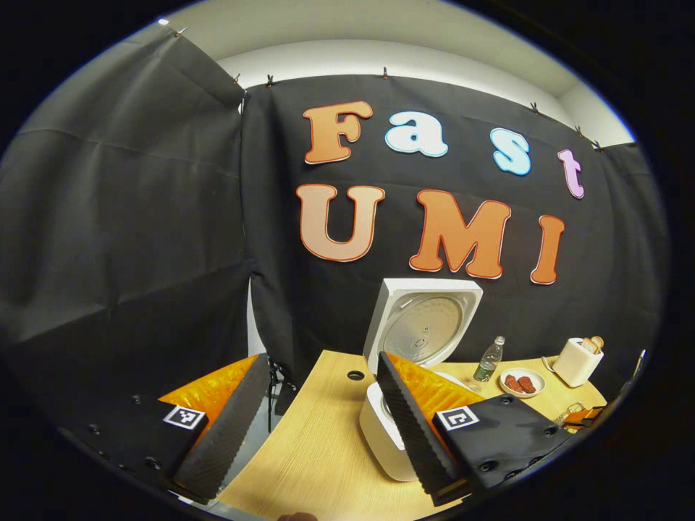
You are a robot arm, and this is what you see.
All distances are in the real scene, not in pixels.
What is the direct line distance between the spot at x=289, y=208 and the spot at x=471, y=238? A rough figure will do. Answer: 70 cm
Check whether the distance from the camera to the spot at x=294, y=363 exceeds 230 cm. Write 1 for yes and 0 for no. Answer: 0
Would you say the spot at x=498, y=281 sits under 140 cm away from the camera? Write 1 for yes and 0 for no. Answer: 1
